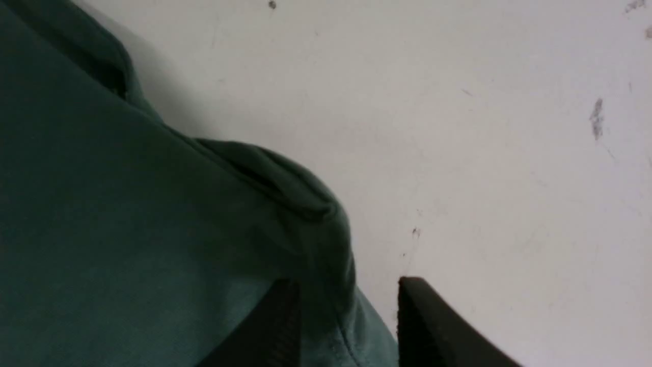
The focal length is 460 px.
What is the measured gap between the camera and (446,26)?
0.726 ft

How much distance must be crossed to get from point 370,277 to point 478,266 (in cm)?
5.3

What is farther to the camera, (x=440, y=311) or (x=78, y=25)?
(x=78, y=25)

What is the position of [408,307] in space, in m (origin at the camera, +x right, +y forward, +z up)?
(0.016, 0.103, -0.026)

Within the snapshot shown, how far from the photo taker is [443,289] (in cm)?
21.1

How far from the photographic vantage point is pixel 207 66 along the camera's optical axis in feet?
0.606

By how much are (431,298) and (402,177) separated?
11.0 cm

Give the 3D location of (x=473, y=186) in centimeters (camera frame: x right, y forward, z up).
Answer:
(6.6, 22.0, 0.3)

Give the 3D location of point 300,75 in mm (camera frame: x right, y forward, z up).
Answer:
(-15, 199, 50)

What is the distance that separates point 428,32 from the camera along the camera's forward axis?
220 mm

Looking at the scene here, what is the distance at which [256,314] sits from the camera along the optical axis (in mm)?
95

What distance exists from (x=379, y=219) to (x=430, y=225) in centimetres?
2.5

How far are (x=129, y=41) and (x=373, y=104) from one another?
4.06 inches

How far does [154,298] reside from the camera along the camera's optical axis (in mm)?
156

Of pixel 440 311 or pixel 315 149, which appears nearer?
pixel 440 311

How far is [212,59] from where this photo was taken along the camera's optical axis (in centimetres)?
18.6

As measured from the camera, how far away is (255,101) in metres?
0.191

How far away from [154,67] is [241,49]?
0.035m

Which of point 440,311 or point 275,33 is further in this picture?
point 275,33

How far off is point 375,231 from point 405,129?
0.050m

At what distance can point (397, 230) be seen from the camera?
0.668 feet
